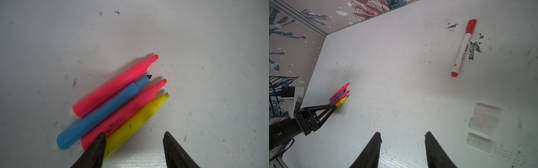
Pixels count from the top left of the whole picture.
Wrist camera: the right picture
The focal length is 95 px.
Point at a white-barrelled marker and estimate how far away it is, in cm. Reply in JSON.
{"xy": [463, 47], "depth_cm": 23.0}
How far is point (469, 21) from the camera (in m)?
0.24
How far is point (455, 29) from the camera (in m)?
0.27
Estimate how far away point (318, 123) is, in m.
0.30
